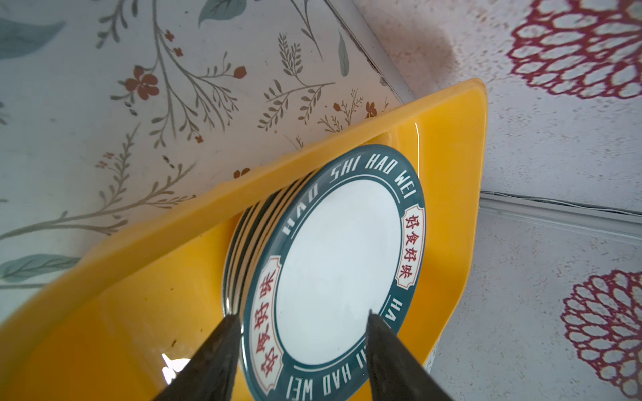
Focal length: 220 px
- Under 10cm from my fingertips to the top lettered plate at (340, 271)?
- Yes
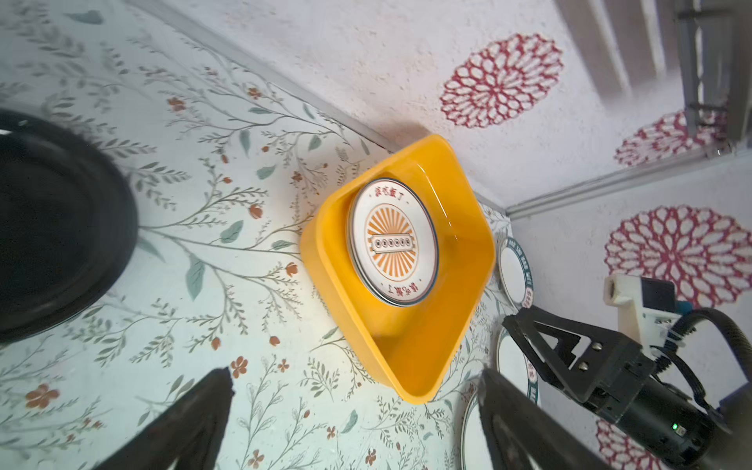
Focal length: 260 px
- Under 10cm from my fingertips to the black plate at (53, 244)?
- No
